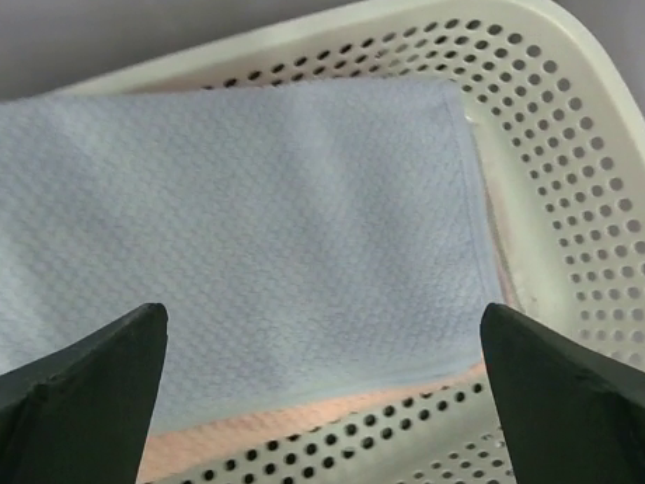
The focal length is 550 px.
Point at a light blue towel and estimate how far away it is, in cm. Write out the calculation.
Position in the image: (303, 225)
Edge pixels: (173, 94), (191, 423)
Apparent size = sqrt((191 - 173)**2 + (423 - 94)**2) = 329 px
Actual size ~ 12.3 cm
Depth = focal length * actual size / apparent size = 550 * 12.3 / 329 = 20.6 cm
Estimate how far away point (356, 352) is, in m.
0.218
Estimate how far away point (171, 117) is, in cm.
20.5
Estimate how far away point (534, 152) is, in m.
0.308
